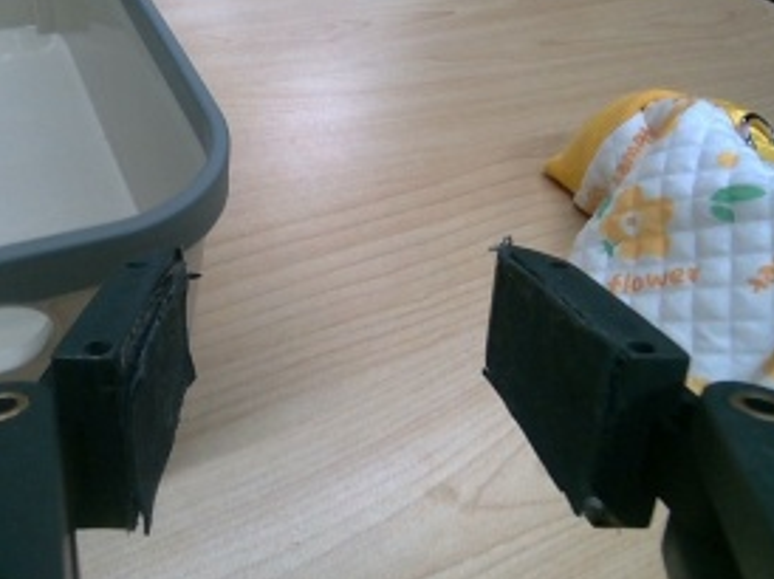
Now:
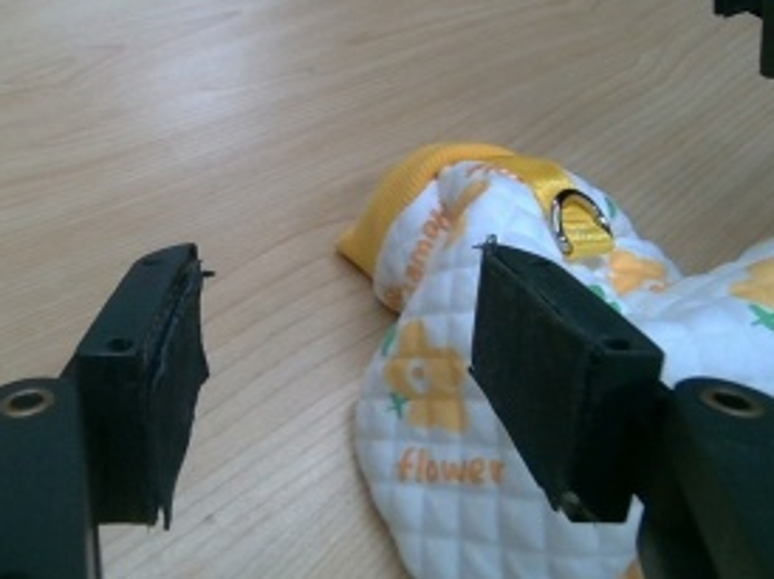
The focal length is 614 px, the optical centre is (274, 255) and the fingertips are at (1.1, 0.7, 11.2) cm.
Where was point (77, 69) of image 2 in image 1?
[338, 32]
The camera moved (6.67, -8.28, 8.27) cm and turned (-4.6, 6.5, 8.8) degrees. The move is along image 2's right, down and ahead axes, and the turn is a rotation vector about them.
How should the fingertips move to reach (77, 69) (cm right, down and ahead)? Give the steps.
Match in image 1: (338, 32)
Lens distortion: small
Corrected for the turn = (338, 32) rotated by (4.6, -6.5, -8.8) degrees = (230, -27)
Disparity in x = 230 - 77 = 153 px
Pixels from centre = 230 - 274 = -44 px
Depth = (focal length * move right - pixels from centre * move ahead) / disparity = (614 * 6.67 - (-44) * 8.27) / 153 = (4095.38 - (-363.88)) / 153 = 4459.26 / 153 = 29.1 cm
Right of the camera = (x - centre x) * depth / focal length = (77 - 274) * 29.1 / 614 = -9.3 cm
Down from the camera = (y - centre y) * depth / focal length = (69 - 255) * 29.1 / 614 = -8.8 cm
From the fingertips = (right, down, depth) - fingertips = (-9.3, -8.8, 29.1) - (1.1, 0.7, 11.2) = (-10.4, -9.5, 17.9) cm
Between the fingers? no
